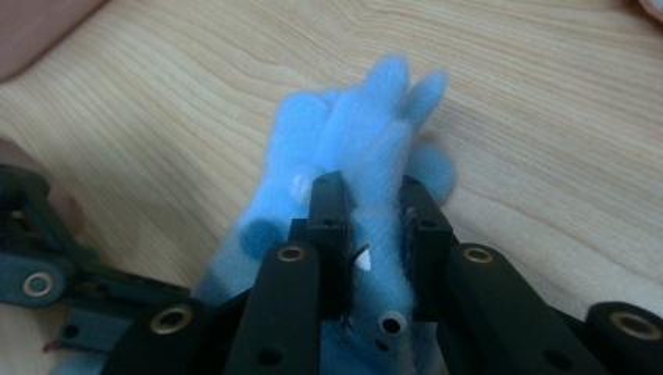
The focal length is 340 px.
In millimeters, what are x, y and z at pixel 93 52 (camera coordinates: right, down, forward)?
(-143, -82, 203)

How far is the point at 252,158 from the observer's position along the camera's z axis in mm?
138

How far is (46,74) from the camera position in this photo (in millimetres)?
204

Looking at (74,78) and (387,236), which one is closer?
(387,236)

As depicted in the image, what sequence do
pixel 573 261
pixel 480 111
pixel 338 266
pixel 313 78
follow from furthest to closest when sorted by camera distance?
1. pixel 313 78
2. pixel 480 111
3. pixel 573 261
4. pixel 338 266

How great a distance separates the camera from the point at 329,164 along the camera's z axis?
96 mm

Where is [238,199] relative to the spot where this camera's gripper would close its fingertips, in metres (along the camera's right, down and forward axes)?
(-0.044, -0.004, 0.019)

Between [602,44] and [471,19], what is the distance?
0.157 ft

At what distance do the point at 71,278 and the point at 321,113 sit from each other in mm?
79

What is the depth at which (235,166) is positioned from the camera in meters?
0.14

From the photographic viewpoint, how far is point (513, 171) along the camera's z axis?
4.32 inches

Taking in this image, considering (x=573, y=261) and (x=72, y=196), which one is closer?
(x=573, y=261)

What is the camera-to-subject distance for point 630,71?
4.50 inches

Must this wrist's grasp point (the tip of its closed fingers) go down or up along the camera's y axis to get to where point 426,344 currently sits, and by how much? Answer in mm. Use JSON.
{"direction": "down", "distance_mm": 27}

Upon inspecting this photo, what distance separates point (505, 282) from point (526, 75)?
9.5 cm

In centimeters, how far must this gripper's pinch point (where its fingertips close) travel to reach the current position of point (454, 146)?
4.2

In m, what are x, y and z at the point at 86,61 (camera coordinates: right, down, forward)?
(-0.145, -0.075, 0.200)

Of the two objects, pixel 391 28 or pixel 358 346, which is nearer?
pixel 358 346

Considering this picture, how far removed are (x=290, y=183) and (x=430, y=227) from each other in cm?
4.2

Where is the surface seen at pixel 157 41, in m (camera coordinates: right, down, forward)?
(-0.098, -0.084, 0.191)

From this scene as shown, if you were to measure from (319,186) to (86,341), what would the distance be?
6.8 centimetres

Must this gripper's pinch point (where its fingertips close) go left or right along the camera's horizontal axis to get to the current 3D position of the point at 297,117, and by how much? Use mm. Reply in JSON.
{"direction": "left", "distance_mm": 19}

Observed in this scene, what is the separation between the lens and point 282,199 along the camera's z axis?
0.10 meters

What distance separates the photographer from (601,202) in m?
0.10

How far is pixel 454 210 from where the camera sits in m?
0.11

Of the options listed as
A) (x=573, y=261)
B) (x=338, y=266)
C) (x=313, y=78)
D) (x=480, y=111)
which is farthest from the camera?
(x=313, y=78)
